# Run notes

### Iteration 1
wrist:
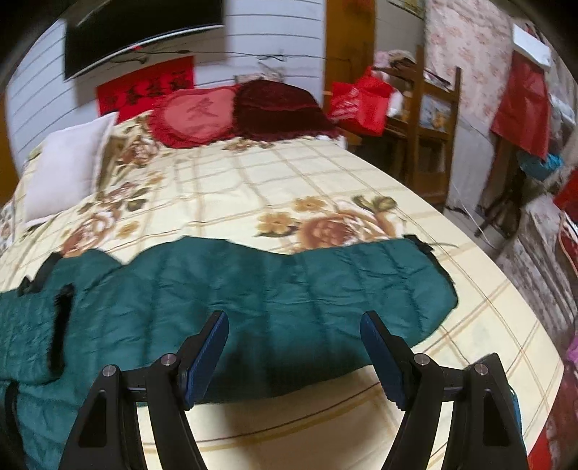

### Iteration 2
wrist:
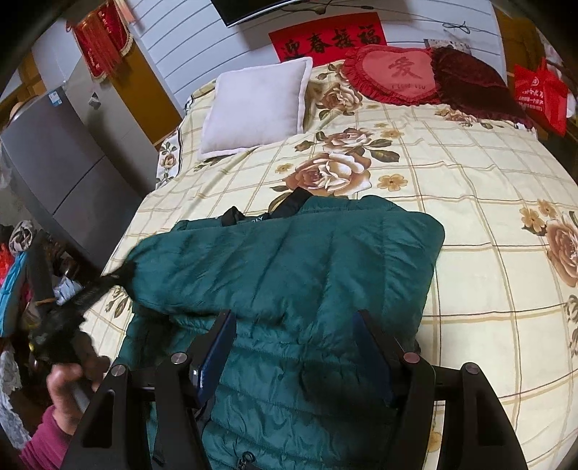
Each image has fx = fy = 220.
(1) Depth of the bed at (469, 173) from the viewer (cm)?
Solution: About 29.0 cm
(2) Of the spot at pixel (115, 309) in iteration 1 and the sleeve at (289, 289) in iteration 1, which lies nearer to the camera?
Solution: The spot at pixel (115, 309) in iteration 1
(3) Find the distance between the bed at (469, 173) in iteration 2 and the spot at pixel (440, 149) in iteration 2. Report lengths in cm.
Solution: About 9.9 cm
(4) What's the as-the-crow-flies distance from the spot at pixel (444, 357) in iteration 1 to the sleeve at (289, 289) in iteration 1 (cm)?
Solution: About 18.0 cm
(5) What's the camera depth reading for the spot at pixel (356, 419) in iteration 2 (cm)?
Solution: About 15.2 cm
